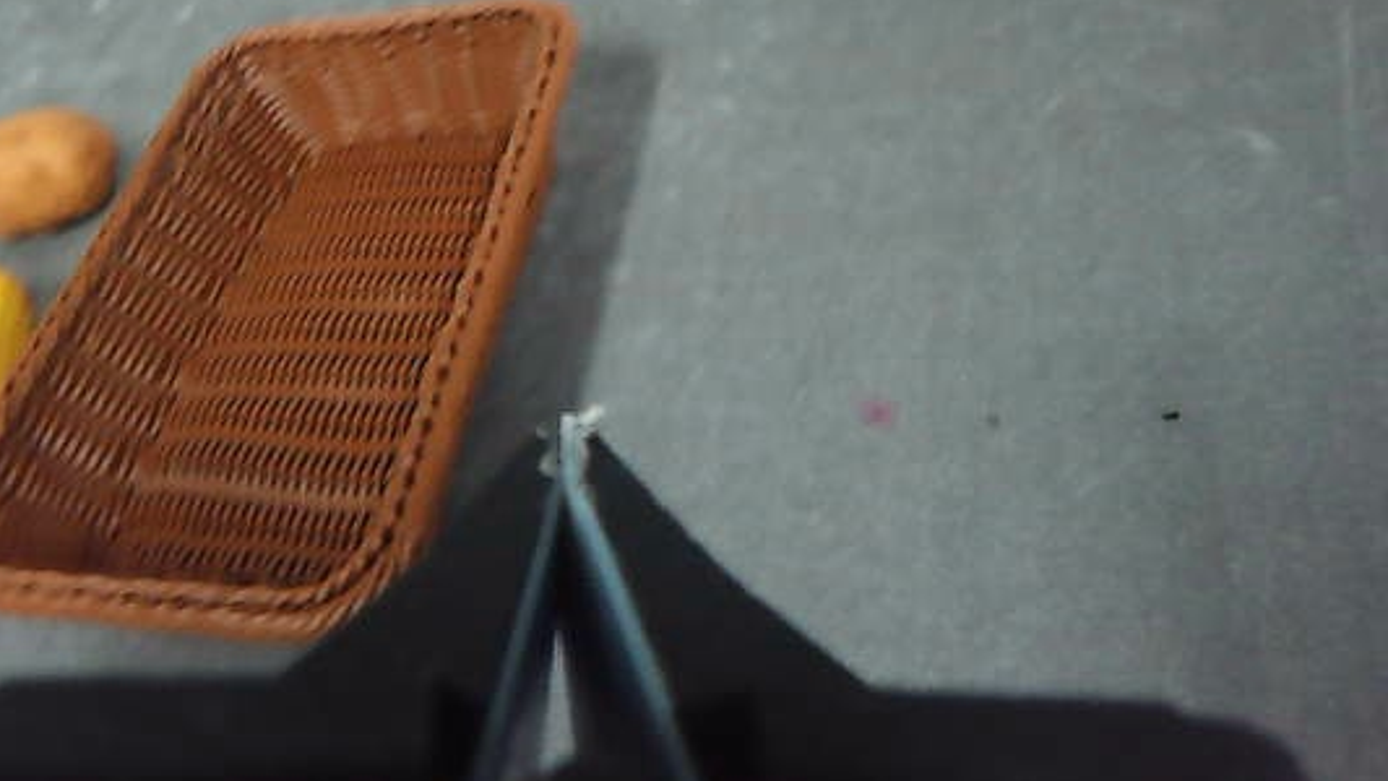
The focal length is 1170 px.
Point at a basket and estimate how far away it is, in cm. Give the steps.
Location: (285, 311)
Endpoints: (121, 624), (480, 4)
Span in the image = √((480 − 121)² + (624 − 4)²) = 716 px
Actual span ≈ 28.2 cm
Depth = focal length × actual span ÷ span in the image = 1170 × 28.2 ÷ 716 = 46.1 cm
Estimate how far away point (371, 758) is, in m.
0.053
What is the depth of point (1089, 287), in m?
0.406
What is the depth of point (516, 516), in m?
0.104
